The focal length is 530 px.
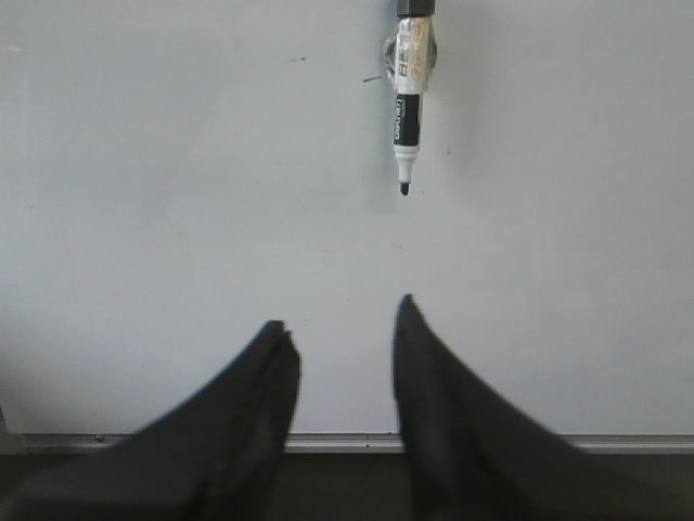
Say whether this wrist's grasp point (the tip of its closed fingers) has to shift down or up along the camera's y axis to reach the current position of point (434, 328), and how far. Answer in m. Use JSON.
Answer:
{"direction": "down", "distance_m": 0.029}

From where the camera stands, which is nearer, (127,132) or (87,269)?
(127,132)

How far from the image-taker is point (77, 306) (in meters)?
0.366

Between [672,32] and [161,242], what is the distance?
324 mm

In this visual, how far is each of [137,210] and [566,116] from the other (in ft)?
0.876

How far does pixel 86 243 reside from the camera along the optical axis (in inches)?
13.73

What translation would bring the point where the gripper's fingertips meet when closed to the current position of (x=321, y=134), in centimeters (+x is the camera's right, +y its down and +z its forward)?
(-1.5, -9.5, 20.3)

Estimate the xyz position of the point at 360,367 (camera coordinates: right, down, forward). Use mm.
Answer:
(9, 92, 381)

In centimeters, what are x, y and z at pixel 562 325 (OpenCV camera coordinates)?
(14.6, 5.9, 36.5)

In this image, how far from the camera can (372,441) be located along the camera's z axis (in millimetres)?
405

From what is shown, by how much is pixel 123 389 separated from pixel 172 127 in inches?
7.84

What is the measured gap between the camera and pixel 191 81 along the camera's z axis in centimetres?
31.0

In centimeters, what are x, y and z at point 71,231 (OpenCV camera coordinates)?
(-17.7, -0.4, 34.6)

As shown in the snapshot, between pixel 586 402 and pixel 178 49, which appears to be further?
pixel 586 402

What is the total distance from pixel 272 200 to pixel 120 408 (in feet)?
0.667

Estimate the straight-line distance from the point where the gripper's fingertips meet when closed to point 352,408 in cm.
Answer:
29.4

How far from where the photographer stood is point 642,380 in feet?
1.257

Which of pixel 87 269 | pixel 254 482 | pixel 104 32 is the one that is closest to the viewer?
pixel 254 482

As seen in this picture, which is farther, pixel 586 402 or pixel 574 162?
pixel 586 402

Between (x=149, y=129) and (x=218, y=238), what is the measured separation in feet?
0.255

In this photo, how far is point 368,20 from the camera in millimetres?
296

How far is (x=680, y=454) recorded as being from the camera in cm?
40.6

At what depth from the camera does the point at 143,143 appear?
32.4cm

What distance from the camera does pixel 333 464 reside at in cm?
40.5

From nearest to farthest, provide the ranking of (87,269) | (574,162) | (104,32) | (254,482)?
(254,482) < (104,32) < (574,162) < (87,269)

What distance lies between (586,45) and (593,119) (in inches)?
1.66

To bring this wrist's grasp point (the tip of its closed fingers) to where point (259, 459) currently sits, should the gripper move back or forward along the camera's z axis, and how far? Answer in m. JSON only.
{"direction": "back", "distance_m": 0.039}
